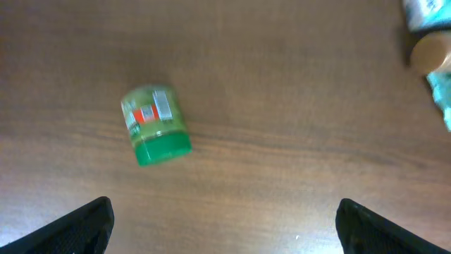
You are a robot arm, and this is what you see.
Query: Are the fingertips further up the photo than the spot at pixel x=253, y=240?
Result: Yes.
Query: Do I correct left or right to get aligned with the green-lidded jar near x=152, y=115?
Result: Left, as far as I can tell.
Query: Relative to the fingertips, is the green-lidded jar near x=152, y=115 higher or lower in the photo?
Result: In the photo, the green-lidded jar near x=152, y=115 appears higher than the fingertips.
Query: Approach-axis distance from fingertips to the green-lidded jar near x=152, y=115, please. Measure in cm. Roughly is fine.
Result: The green-lidded jar near x=152, y=115: 16 cm.
